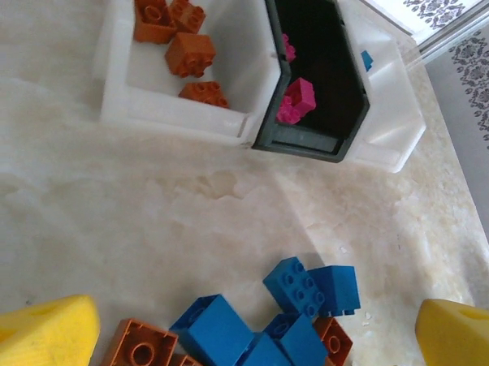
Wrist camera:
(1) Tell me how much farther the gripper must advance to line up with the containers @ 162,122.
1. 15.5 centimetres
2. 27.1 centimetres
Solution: 1
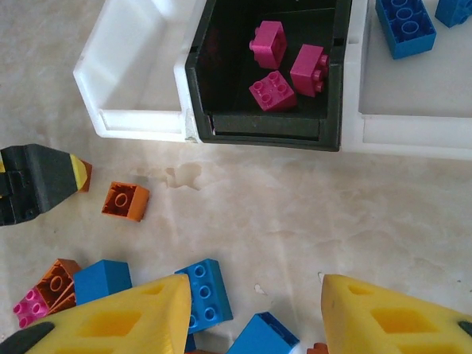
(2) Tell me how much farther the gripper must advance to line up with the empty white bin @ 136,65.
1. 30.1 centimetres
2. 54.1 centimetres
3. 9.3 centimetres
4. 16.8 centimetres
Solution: 1
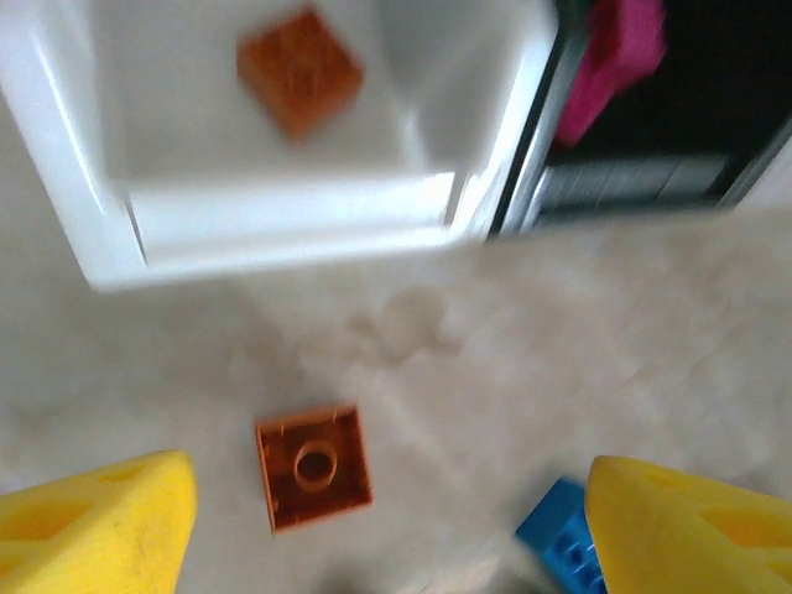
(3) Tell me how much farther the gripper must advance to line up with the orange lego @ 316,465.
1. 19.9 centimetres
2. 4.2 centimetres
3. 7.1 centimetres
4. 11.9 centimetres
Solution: 2
